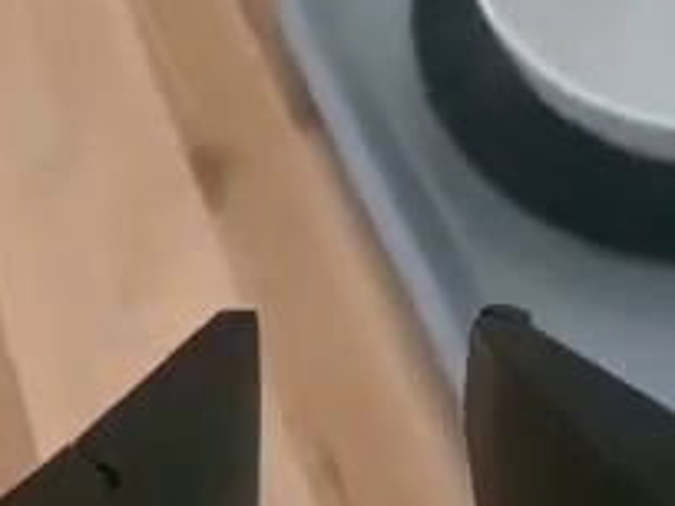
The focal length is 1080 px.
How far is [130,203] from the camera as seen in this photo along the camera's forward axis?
16.24 inches

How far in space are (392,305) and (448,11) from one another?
0.105 meters

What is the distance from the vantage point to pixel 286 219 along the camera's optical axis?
397 millimetres

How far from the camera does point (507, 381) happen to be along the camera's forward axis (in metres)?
0.093

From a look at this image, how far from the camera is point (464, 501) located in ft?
1.151

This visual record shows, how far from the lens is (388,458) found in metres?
0.360

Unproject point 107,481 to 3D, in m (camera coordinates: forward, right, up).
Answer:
(0.069, -0.015, -0.014)

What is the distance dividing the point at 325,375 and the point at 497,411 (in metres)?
0.279

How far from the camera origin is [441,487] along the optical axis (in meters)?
0.353

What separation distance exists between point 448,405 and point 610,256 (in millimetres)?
73

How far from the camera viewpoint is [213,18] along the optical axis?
0.436 metres

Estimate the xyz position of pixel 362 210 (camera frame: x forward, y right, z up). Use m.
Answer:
(0.392, 0.008, 0.016)

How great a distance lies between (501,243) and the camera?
1.232 feet

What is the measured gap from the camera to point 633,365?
0.353 metres

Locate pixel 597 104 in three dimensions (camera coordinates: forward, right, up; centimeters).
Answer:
(29.9, 7.1, 4.1)

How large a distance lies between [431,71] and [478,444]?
11.01 inches
